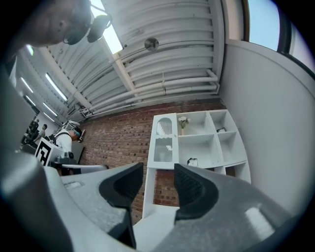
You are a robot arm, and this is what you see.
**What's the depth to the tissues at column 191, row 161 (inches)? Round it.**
24

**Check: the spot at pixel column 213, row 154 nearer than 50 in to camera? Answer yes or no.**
yes

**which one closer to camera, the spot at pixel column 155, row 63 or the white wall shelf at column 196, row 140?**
white wall shelf at column 196, row 140

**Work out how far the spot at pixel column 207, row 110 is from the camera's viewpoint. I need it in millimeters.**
1293

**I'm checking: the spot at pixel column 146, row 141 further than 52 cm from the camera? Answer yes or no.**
yes

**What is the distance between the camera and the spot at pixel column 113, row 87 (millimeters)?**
1870

